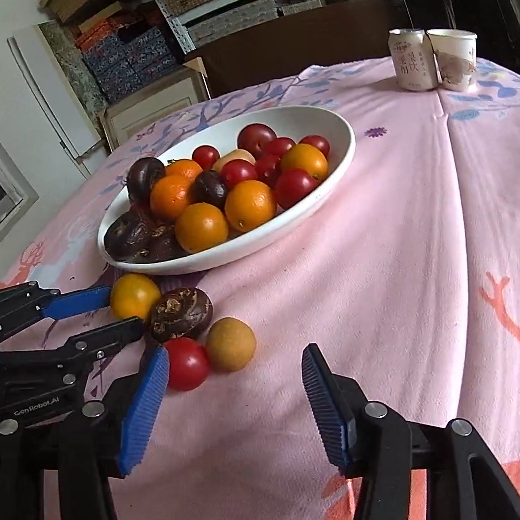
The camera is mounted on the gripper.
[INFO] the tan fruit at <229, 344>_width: 2.7 centimeters.
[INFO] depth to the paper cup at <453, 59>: 24.5 centimeters.
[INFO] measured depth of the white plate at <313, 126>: 27.8 centimeters.
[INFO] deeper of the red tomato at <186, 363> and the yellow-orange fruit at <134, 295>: The yellow-orange fruit.
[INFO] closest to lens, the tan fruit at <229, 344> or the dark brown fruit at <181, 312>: The tan fruit.
